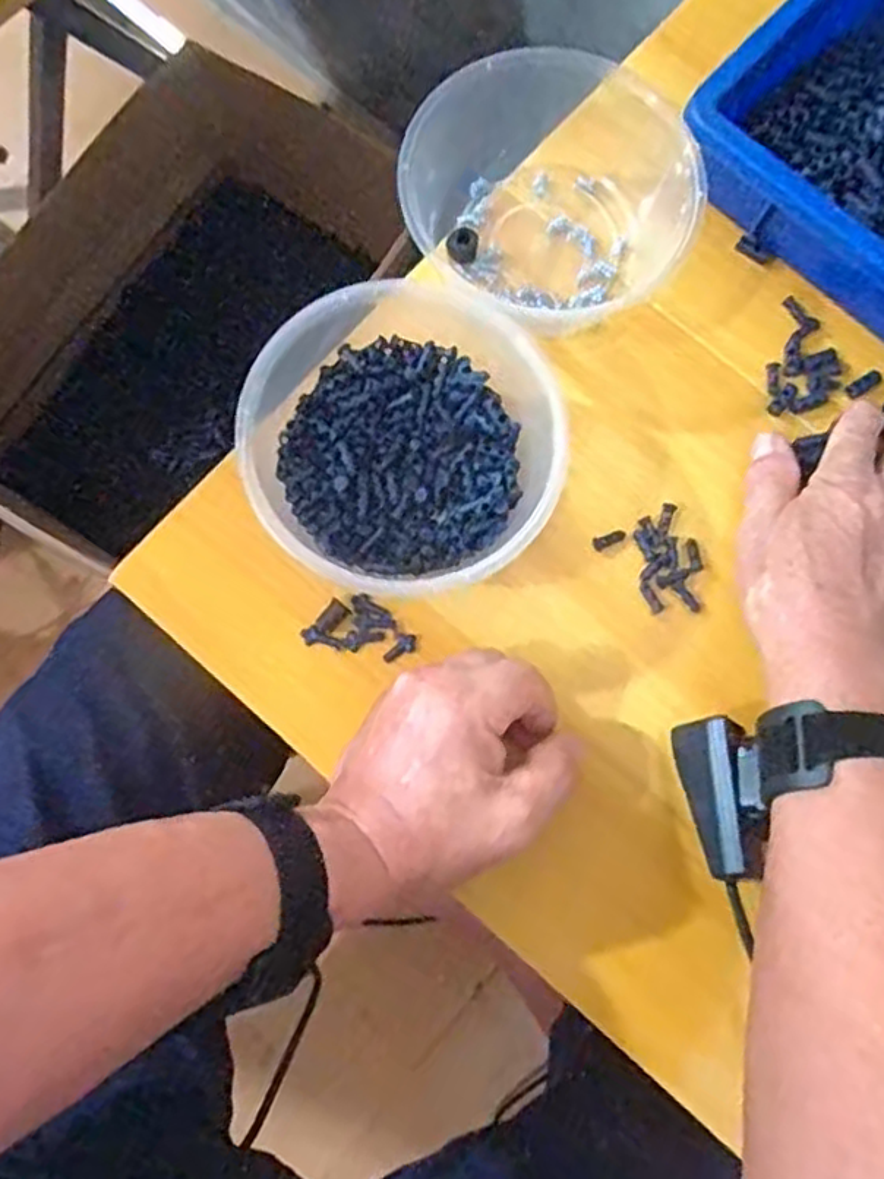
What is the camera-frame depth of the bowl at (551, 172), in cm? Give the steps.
Edges: (397, 189), (706, 189)
Physical size parallel to the image plane ≈ 15.9 cm
Size in the image = 706 − 397 = 309 px
Focal length ≈ 850 px
Distance from the camera = focal length × physical size / size in the image = 850 × 15.9 / 309 = 43.7 cm
